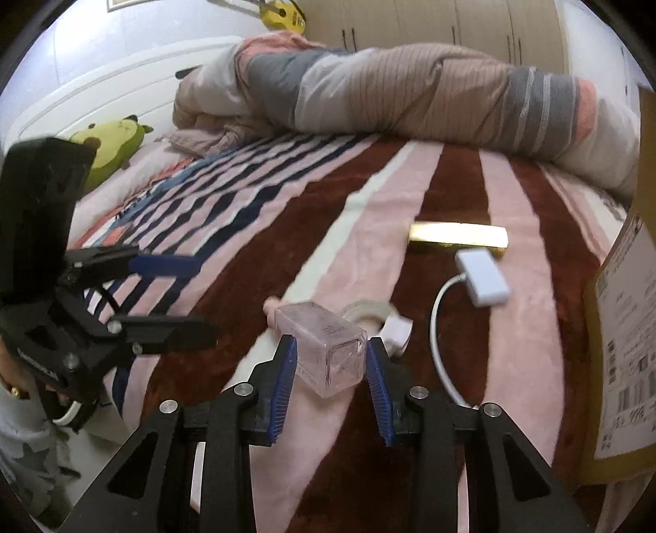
How far away does the spot at 316,299 sit from the point where this was shot, in m?
Answer: 0.182 m.
Let me know the depth of the spot at 454,406. In m, please.
Answer: 0.072 m.
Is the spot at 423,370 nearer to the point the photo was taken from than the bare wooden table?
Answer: I can't tell, because I don't see any bare wooden table.
Give a pixel on a gold bar-shaped box, and its distance along the optical axis in m.
Answer: 459,238, 0.183 m
